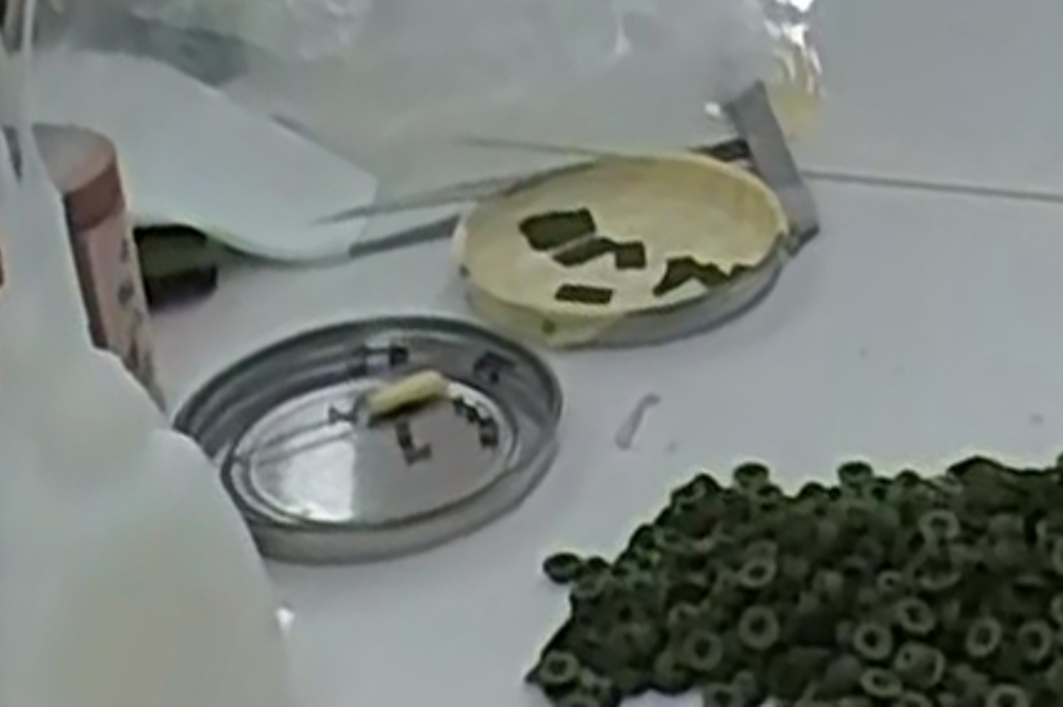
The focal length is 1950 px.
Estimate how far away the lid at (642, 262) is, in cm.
48.2
